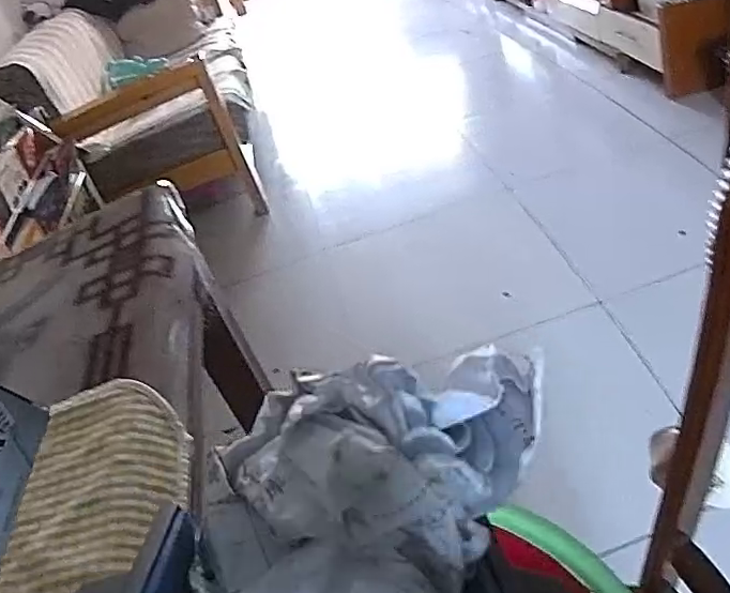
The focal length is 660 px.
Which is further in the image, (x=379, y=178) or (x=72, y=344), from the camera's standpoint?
(x=379, y=178)

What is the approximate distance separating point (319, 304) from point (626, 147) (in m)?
1.100

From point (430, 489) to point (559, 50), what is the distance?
9.749 feet

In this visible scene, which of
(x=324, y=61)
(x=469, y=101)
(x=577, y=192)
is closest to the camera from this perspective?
(x=577, y=192)

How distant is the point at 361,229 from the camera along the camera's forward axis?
1991 millimetres

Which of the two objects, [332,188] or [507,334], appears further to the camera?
[332,188]

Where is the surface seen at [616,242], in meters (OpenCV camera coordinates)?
(0.645, -0.147, 1.612)

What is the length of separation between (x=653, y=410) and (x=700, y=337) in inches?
34.44

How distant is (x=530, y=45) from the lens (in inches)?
112.26

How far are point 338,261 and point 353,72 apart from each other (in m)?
1.609

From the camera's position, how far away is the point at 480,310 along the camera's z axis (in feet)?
5.120

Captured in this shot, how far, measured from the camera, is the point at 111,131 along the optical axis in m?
2.075

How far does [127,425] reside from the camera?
44.3 cm

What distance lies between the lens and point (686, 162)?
181.1 cm

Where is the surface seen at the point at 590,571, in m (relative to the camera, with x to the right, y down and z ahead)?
(0.091, 0.107, 0.235)

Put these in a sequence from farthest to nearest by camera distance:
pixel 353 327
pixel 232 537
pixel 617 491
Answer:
pixel 353 327 > pixel 617 491 > pixel 232 537

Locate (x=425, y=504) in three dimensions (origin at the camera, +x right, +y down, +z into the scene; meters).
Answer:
(0.010, 0.032, 0.099)

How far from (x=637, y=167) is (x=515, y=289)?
65.5 centimetres

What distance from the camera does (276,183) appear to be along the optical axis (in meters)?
2.402

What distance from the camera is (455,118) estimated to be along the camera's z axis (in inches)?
95.58

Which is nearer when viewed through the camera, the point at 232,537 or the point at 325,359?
the point at 232,537

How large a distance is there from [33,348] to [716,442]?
23.84 inches

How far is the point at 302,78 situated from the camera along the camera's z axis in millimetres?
3298
